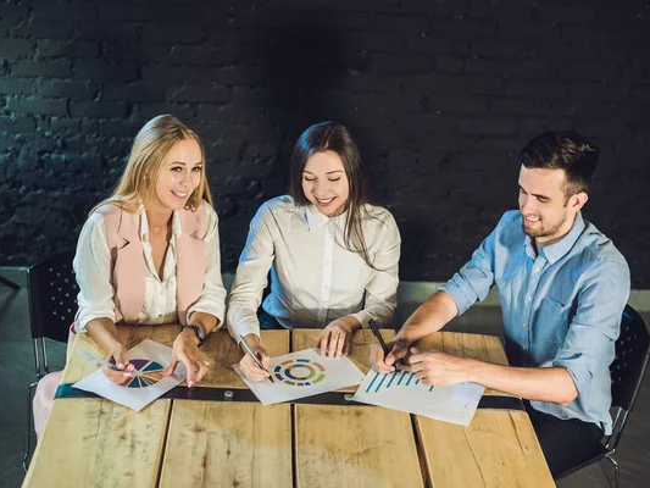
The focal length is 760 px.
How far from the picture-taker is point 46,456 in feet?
5.62

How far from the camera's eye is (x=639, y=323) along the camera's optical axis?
2.31 meters

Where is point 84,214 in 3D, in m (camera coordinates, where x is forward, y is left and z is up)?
(3.90, 1.23, 0.15)

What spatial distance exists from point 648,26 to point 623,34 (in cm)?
11

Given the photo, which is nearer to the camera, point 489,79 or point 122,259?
point 122,259

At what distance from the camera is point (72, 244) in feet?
13.0

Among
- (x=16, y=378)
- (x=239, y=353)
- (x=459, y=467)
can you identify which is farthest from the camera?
(x=16, y=378)

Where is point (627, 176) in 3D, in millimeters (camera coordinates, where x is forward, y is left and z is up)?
(3800, -1503, 336)

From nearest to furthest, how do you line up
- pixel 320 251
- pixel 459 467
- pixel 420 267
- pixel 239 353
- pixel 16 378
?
pixel 459 467 → pixel 239 353 → pixel 320 251 → pixel 16 378 → pixel 420 267

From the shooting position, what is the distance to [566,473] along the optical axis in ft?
7.52

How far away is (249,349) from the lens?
209 cm

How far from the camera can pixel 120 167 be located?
380 cm

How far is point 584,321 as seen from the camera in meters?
2.15

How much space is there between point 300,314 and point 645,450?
1.51 metres

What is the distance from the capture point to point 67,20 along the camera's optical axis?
3.50 meters

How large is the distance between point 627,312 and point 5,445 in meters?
2.29

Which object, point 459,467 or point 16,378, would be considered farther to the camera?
point 16,378

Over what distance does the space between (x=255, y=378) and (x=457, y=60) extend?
6.96ft

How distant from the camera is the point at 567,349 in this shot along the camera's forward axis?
2.14 meters

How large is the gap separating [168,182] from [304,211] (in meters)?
0.50

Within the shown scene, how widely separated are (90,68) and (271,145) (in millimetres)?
918

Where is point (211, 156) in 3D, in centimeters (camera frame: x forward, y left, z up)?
(378, 56, 43)

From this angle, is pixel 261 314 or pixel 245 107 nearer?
pixel 261 314
